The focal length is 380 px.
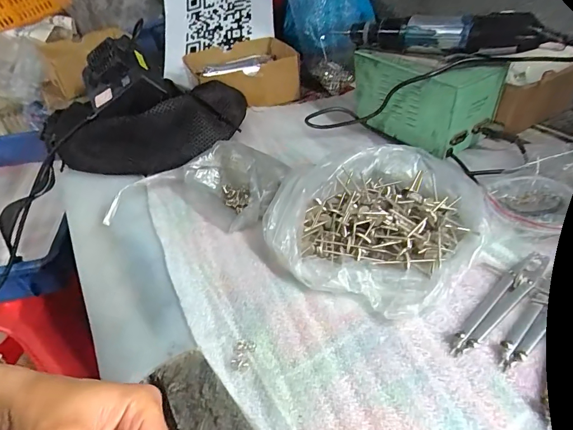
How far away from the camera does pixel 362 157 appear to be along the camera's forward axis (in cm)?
41.3

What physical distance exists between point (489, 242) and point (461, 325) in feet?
0.331

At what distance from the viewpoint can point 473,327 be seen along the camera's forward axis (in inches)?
11.29

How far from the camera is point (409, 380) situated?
0.261 meters

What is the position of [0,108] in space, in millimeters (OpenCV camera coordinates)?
(-775, -288, 1042)

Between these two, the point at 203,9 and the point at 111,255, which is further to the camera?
the point at 203,9

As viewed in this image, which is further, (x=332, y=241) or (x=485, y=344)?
(x=332, y=241)

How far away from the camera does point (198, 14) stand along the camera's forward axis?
711mm

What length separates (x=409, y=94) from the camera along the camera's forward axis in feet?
1.475

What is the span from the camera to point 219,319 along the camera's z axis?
31.0 cm

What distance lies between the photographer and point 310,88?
0.652m

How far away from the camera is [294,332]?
294 millimetres

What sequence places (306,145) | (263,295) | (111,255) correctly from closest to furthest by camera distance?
(263,295) < (111,255) < (306,145)

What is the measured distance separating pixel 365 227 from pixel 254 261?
0.353 feet

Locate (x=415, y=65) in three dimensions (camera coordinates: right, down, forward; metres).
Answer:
(0.151, -0.175, 0.449)

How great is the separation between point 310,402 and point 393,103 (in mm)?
359

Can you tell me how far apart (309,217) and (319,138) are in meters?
0.183

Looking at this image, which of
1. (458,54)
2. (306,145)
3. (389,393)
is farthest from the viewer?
(306,145)

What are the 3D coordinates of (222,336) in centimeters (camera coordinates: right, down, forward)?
(-4.9, 9.3, 29.6)

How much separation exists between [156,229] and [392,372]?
0.259m

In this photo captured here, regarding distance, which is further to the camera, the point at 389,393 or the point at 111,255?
the point at 111,255

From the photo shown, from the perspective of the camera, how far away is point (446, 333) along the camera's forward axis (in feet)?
0.951

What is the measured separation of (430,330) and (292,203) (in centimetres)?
15.7
